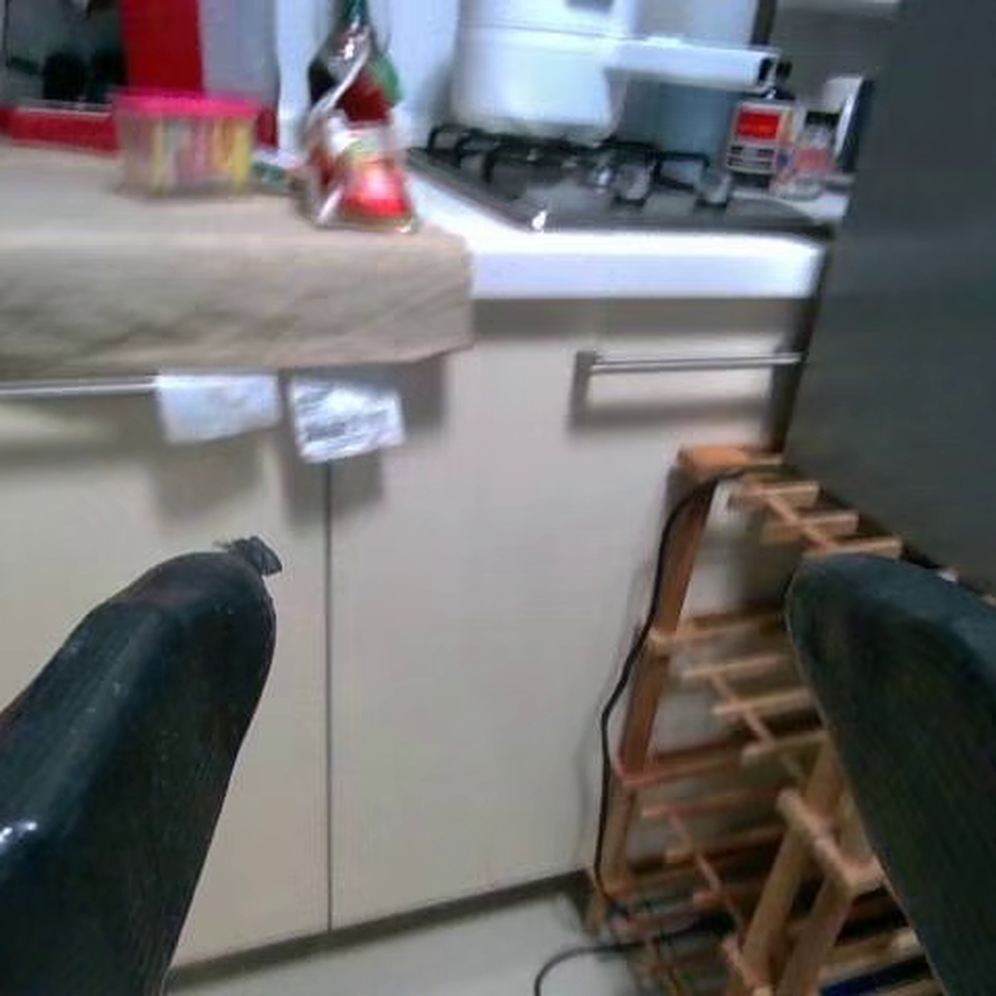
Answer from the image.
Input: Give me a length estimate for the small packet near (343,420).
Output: about 75 millimeters
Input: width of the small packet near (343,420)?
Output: about 53 millimeters
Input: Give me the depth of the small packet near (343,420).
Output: about 577 millimeters
